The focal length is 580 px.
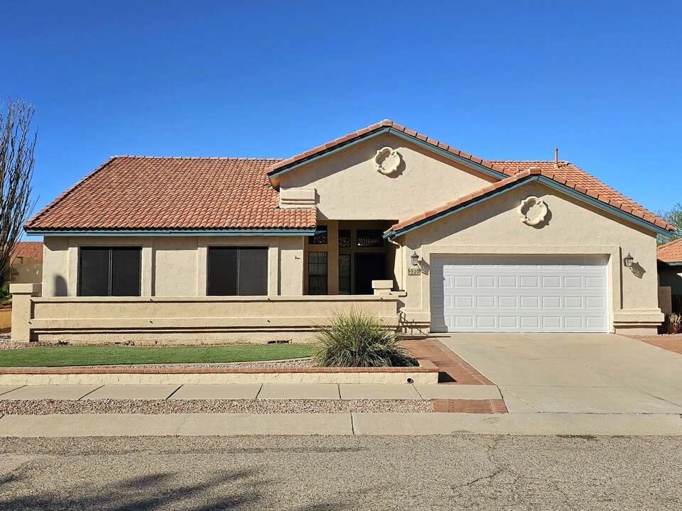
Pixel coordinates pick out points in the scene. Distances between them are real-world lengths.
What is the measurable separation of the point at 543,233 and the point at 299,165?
8.08m

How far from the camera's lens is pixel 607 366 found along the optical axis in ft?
42.2

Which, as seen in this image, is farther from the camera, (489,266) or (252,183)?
(252,183)

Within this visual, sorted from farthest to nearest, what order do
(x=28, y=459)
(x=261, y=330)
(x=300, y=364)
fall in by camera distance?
(x=261, y=330) > (x=300, y=364) > (x=28, y=459)

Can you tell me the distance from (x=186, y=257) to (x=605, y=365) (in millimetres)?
12127

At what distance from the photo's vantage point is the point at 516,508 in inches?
211

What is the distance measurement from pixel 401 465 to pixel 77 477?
11.4 ft

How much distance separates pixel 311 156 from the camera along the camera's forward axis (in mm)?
19406

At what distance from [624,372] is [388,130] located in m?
10.9

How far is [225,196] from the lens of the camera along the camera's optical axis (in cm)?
2075

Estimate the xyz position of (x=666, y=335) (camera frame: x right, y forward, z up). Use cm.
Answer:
(993, 1784, -244)

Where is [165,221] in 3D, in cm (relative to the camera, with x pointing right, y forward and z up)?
(-551, 1830, 108)

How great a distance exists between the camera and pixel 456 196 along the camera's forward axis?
65.8 feet

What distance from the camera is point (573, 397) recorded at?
10062mm

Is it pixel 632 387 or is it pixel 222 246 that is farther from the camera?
pixel 222 246

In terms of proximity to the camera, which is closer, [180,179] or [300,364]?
[300,364]

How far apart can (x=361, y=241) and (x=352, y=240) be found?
1.28 ft

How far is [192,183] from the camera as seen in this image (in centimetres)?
2245

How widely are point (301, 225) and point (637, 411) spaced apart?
11.1 meters

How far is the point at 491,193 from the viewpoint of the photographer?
17.8m

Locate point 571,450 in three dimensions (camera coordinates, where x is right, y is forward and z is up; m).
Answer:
(2.85, 7.22, -2.41)

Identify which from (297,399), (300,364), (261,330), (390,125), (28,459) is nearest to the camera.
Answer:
(28,459)

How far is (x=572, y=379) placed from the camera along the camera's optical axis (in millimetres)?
11539
